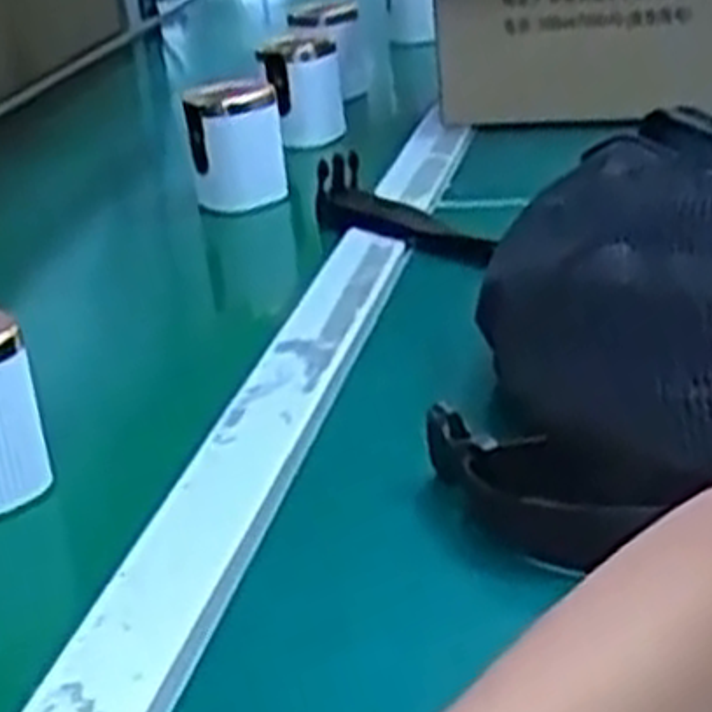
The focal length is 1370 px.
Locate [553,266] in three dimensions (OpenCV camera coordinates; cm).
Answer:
(8.0, -3.6, 56.5)

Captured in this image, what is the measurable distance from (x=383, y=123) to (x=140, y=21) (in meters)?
0.511

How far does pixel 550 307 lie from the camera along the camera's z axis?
0.553m

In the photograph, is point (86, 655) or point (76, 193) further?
point (76, 193)

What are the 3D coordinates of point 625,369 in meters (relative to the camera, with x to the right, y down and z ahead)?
(0.099, 0.005, 0.510)

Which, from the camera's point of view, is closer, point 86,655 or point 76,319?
point 86,655

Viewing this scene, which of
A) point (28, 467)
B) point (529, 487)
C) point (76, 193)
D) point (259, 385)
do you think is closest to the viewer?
point (529, 487)

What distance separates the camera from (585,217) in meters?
0.592

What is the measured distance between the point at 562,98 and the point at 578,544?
0.559 meters

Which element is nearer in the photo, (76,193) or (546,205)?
(546,205)

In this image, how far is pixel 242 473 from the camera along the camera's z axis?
0.550 m

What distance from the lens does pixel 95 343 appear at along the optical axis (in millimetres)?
1202

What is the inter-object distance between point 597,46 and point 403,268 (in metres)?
0.317

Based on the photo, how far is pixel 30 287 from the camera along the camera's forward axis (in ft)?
3.677

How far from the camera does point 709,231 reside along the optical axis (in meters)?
0.531

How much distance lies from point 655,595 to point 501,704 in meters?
0.050

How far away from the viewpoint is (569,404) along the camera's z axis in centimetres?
51.2

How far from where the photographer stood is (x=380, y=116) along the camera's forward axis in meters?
1.219

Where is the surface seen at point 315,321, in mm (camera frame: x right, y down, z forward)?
(-20, -17, 676)

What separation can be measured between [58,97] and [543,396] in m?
0.915

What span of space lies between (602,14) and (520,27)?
0.189 ft

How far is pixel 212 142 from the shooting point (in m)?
0.871

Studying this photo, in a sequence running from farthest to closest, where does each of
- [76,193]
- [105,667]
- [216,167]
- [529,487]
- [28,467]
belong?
[76,193]
[216,167]
[28,467]
[529,487]
[105,667]
